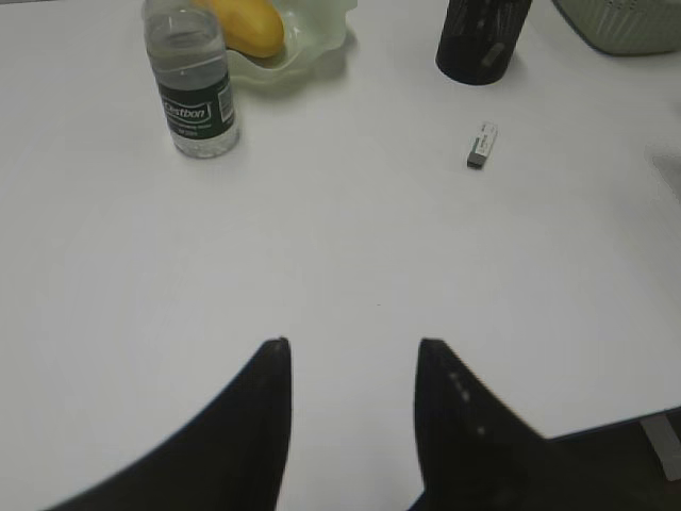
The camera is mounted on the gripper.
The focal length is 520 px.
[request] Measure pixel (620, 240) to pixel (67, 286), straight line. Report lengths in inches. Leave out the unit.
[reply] 18.2
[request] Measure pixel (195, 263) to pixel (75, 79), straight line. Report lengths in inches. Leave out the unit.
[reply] 10.5
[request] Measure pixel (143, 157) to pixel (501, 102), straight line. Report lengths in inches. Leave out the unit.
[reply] 14.9
